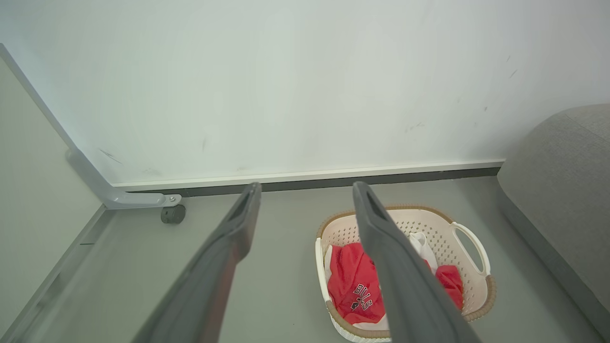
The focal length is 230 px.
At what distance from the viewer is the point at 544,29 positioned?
0.473 meters

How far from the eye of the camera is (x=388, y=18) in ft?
1.461

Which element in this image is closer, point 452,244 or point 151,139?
point 452,244

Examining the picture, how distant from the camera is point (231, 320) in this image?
468mm

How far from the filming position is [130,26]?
41.8cm

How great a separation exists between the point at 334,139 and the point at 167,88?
1.335ft

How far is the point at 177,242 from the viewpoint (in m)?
0.596

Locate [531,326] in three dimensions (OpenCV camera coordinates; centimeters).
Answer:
(46.2, 29.4, 44.7)

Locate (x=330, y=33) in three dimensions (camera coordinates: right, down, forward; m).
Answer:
(0.049, -0.298, 0.456)

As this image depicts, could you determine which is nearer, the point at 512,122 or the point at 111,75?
the point at 111,75

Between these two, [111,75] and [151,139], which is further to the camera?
[151,139]

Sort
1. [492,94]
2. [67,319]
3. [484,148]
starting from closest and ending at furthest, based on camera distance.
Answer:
[67,319]
[492,94]
[484,148]

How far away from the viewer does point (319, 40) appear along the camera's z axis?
1.519 ft

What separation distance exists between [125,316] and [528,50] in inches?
41.81

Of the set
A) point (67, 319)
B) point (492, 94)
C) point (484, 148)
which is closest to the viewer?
point (67, 319)

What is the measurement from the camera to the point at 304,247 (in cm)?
58.4

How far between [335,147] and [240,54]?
320 mm

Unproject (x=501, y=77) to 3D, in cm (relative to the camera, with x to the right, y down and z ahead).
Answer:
(47.1, -25.4, 54.0)

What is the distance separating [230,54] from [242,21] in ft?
0.216

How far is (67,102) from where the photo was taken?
0.494 m

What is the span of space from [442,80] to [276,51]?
0.388m

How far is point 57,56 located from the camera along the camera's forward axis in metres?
0.435

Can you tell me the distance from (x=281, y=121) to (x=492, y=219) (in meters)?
0.630
